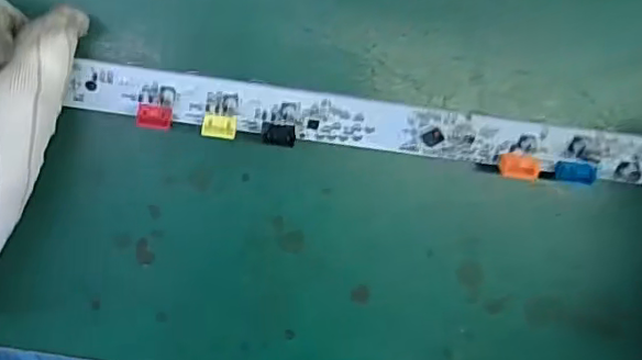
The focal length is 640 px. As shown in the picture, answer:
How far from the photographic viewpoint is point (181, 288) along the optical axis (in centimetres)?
25.5

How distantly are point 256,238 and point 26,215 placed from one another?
9.0 cm

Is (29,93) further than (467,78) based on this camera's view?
No

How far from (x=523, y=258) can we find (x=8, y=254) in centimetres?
20.4

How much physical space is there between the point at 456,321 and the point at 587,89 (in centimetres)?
10.8

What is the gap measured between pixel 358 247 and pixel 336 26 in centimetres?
9.0

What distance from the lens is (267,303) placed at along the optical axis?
263 mm

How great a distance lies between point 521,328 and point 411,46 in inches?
4.88

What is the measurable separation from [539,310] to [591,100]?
88 millimetres

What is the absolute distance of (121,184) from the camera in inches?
9.53

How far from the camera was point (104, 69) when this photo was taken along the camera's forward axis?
0.226m

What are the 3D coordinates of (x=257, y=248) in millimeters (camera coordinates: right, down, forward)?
(-27, 27, 259)

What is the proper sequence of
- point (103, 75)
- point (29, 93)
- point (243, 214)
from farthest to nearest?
point (243, 214) → point (103, 75) → point (29, 93)

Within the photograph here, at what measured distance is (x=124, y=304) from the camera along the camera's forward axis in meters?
0.250

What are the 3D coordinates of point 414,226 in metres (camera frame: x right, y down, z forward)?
(0.036, 0.018, 0.270)

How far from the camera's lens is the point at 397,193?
26.6 cm

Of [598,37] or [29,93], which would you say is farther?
[598,37]

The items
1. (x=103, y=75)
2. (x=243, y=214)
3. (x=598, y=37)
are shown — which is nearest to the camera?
(x=103, y=75)

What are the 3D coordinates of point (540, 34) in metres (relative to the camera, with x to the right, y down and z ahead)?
(0.087, -0.060, 0.274)

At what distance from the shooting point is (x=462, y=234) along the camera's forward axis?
27.3cm

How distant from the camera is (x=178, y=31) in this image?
242 millimetres

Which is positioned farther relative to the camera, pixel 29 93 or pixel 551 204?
pixel 551 204

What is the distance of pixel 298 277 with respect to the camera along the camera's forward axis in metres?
0.263
